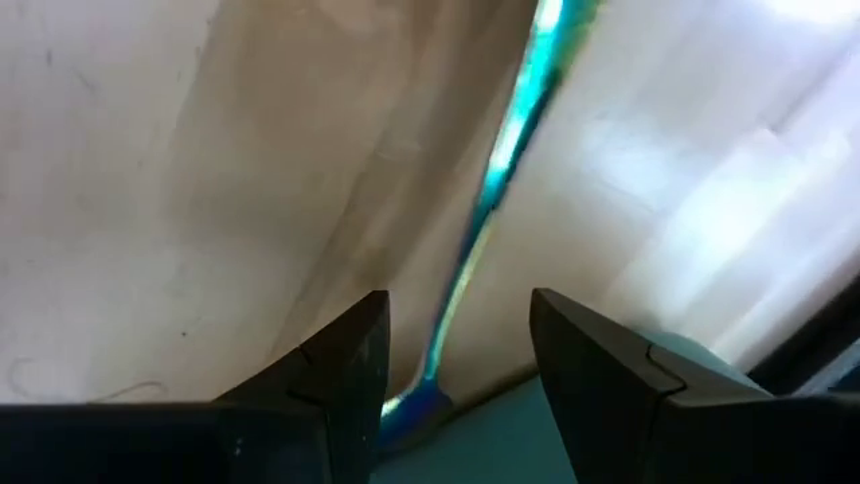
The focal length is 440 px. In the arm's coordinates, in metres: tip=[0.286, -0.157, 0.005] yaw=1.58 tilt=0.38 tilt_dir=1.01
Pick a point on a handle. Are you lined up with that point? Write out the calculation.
Handle: pixel (454, 291)
Spot straight below the gripper: (441, 270)
Offset right in the picture ≈ 0.004 m
Offset up in the picture ≈ -0.009 m
Picture right, in the arm's axes = (cos(yaw), sin(yaw)) = (cos(1.58), sin(1.58)) = (-0.009, 1.000)
Picture up, in the arm's axes = (-sin(yaw), cos(yaw)) = (-1.000, -0.009)
Move = offset right × picture right + offset up × picture up = 0.004 × (-0.009, 1.000) + (-0.009) × (-1.000, -0.009) = (0.009, 0.004) m
Target = tip + move = (0.286, -0.157) + (0.009, 0.004) = (0.295, -0.153) m
Distance to move = √(0.009² + 0.004²) = 0.010 m
Lined up (within 0.02 m)? 0.010 < 0.02, so yes
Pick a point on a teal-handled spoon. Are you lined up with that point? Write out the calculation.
Teal-handled spoon: pixel (504, 148)
Spot straight below the gripper: (441, 270)
Offset right in the picture ≈ 0.015 m
Offset up in the picture ≈ 0.035 m
Picture right, in the arm's axes = (cos(yaw), sin(yaw)) = (cos(1.58), sin(1.58)) = (-0.009, 1.000)
Picture up, in the arm's axes = (-sin(yaw), cos(yaw)) = (-1.000, -0.009)
Move = offset right × picture right + offset up × picture up = 0.015 × (-0.009, 1.000) + 0.035 × (-1.000, -0.009) = (-0.035, 0.015) m
Target = tip + move = (0.286, -0.157) + (-0.035, 0.015) = (0.251, -0.142) m
Distance to move = √((-0.035)² + 0.015²) = 0.038 m
Lined up (within 0.02 m)? 0.038 ≥ 0.02, so no
